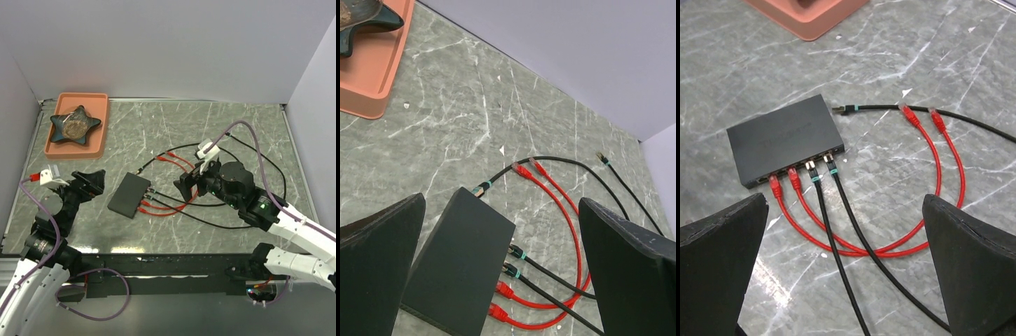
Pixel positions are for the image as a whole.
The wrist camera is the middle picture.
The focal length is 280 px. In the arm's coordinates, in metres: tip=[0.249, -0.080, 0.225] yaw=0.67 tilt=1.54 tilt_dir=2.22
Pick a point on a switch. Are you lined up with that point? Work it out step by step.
Switch: at (459, 266)
Going straight down, the gripper lands at: (381, 282)
Error right in the picture ≈ 0.074 m
Error up in the picture ≈ 0.027 m
Picture right, in the arm's axes = (cos(yaw), sin(yaw)) = (cos(0.67), sin(0.67)) = (0.784, 0.621)
Picture up, in the arm's axes = (-sin(yaw), cos(yaw)) = (-0.621, 0.784)
Move = error right × picture right + error up × picture up = 0.074 × (0.784, 0.621) + 0.027 × (-0.621, 0.784) = (0.041, 0.067) m
Target = tip + move = (0.249, -0.080) + (0.041, 0.067) = (0.290, -0.013) m
Length of the move = √(0.041² + 0.067²) = 0.079 m
Lined up (within 0.02 m)? 0.079 ≥ 0.02, so no
